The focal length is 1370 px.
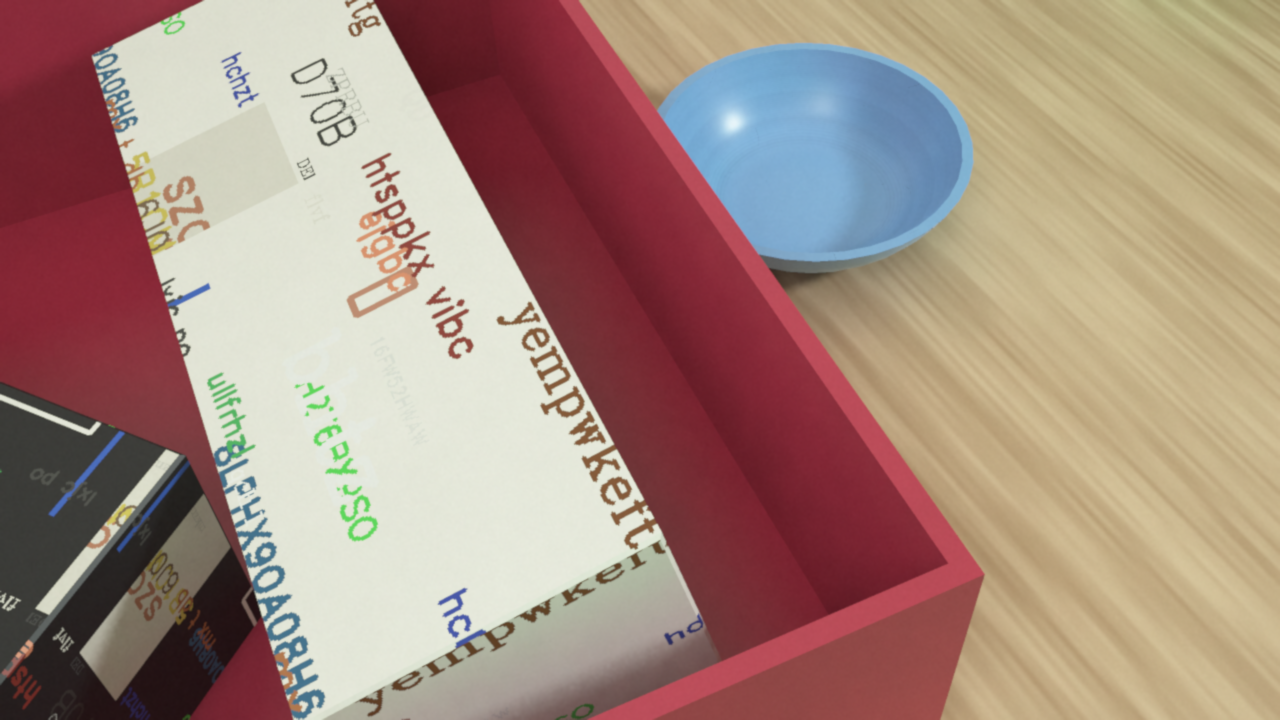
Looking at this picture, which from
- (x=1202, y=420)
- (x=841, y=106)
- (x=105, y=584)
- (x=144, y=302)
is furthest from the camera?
(x=841, y=106)

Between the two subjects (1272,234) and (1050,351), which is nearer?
(1050,351)

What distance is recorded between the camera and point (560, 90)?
38.0 cm

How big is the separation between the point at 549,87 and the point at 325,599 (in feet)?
0.629

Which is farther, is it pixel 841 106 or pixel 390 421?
pixel 841 106

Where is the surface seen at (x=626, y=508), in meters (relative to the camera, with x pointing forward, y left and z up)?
(0.240, 0.002, -0.026)

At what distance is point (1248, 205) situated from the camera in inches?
15.71

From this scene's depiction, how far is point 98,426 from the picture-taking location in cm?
27.7

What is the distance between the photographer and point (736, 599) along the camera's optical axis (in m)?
0.319

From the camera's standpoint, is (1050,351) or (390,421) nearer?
(390,421)

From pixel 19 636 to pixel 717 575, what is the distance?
151 millimetres

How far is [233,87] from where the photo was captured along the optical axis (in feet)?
1.083

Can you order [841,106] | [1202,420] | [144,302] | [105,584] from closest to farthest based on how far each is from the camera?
1. [105,584]
2. [1202,420]
3. [144,302]
4. [841,106]

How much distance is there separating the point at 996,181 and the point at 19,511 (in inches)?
11.07

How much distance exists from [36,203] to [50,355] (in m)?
0.058

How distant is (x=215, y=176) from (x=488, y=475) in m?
0.113

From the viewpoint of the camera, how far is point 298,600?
245mm

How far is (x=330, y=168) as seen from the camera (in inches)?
12.06

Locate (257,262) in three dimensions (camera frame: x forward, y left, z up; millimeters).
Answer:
(295, 82, 21)

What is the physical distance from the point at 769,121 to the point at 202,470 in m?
0.194

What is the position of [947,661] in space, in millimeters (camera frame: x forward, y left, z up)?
(262, -59, -58)

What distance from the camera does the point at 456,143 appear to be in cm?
42.4

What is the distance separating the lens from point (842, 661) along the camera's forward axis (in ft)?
0.789
